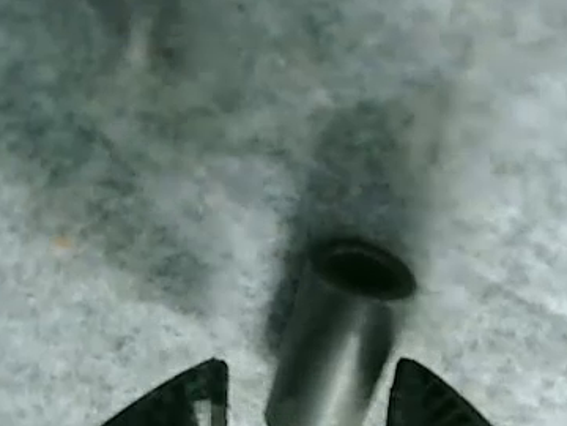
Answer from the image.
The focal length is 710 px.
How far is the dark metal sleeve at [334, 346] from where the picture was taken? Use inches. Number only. 4
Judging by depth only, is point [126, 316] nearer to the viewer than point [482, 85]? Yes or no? no
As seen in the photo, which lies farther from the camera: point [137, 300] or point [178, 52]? point [137, 300]
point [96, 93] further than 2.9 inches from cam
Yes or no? yes
